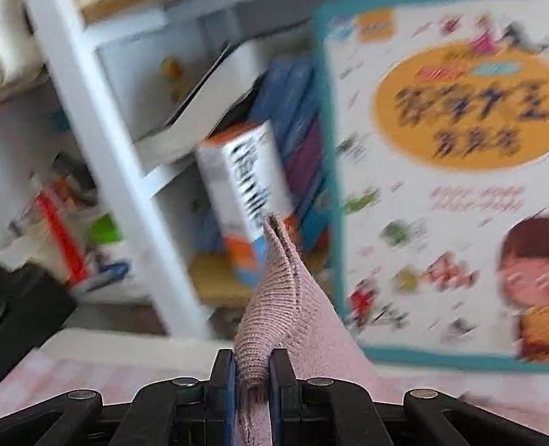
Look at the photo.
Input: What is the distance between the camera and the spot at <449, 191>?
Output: 0.320 m.
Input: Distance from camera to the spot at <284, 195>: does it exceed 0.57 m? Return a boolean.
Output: False
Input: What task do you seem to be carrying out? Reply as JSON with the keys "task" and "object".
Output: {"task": "gripping and lifting or handling fabric", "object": "pink cloth or garment"}
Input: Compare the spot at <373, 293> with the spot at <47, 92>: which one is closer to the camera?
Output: The spot at <373, 293>.
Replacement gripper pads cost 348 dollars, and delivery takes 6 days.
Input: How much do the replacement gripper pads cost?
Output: 348 dollars
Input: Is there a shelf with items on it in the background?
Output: Yes, a white shelf holding books and other items stands in the background.
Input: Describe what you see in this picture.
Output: Your dark gripper is holding up a bunched piece of pink fabric over a pale pink checked surface, with a cluttered white shelf and a colorful poster with Chinese characters behind it.
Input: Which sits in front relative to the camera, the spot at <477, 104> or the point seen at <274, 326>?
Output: The point seen at <274, 326>.
